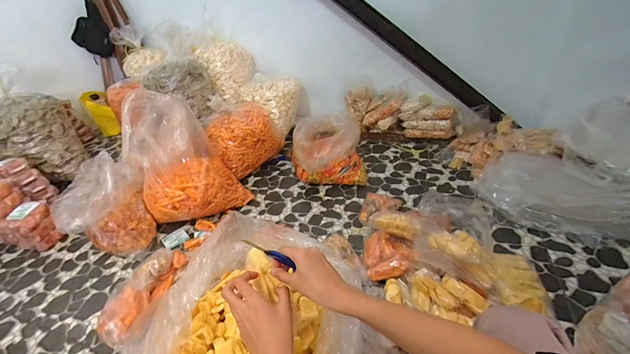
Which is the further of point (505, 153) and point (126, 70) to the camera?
point (126, 70)

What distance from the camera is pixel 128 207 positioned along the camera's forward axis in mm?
1164

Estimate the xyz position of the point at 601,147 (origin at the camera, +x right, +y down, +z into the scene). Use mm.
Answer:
(943, -98, 937)

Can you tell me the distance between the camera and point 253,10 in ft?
5.29

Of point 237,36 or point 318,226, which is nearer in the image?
point 318,226

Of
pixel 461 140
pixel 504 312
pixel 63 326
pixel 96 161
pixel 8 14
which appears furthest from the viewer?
pixel 8 14

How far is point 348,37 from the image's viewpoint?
59.64 inches

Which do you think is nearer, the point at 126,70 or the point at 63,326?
the point at 63,326

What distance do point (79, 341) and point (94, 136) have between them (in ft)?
5.12

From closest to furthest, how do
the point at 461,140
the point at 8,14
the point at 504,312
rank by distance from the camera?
1. the point at 504,312
2. the point at 461,140
3. the point at 8,14

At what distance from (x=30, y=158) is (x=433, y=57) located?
80.01 inches

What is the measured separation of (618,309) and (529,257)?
35.2 cm

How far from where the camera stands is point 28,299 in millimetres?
1017

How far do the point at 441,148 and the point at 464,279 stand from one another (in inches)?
30.89

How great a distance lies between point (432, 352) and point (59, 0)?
2508 millimetres

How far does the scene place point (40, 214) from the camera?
1.16 m

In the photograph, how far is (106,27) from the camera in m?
1.88

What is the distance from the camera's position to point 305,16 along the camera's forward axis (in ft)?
5.09

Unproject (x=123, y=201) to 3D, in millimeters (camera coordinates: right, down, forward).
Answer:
(-780, 98, 1161)

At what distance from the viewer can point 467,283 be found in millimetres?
780

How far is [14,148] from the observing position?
1364 mm

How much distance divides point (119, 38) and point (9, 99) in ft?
2.48

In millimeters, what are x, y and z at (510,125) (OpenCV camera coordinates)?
(812, -216, 1185)
